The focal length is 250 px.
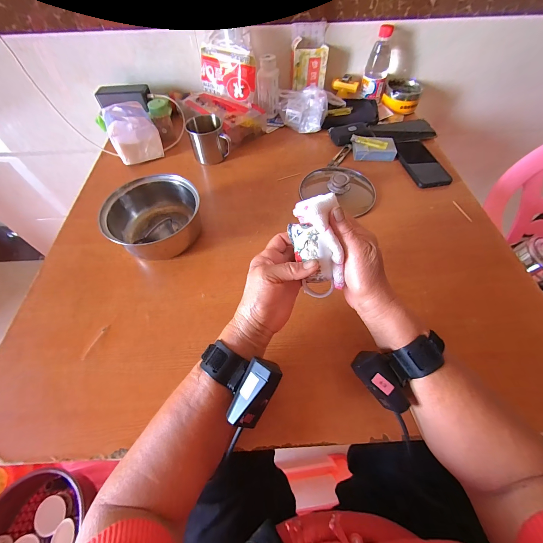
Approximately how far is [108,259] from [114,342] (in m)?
0.172

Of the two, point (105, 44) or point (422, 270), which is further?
point (105, 44)

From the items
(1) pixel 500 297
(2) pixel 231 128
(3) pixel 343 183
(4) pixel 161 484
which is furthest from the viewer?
(2) pixel 231 128

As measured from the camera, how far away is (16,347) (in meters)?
0.373

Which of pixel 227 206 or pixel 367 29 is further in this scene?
pixel 367 29

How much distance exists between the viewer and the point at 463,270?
1.447ft

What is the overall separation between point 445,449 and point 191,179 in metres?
0.635

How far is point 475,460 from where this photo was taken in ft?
0.842

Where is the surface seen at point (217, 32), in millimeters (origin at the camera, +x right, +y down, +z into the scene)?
(-126, -551, 588)

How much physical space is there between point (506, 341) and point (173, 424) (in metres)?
0.461

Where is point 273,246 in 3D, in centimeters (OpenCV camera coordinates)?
(0.3, -3.2, 33.0)

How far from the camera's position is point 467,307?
1.315ft

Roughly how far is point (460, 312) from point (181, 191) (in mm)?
517

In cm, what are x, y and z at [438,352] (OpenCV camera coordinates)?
(18.2, 8.8, 27.7)

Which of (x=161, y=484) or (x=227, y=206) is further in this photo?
(x=227, y=206)

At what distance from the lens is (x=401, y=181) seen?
0.570m

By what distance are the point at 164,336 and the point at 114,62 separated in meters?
0.763

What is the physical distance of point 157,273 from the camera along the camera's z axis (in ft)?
1.486

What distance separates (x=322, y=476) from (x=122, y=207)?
2.822 ft

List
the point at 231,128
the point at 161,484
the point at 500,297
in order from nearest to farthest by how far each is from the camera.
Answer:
the point at 161,484 → the point at 500,297 → the point at 231,128

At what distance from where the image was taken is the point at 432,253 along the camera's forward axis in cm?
46.7

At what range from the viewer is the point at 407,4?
0.596 metres

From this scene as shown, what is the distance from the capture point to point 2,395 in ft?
1.124
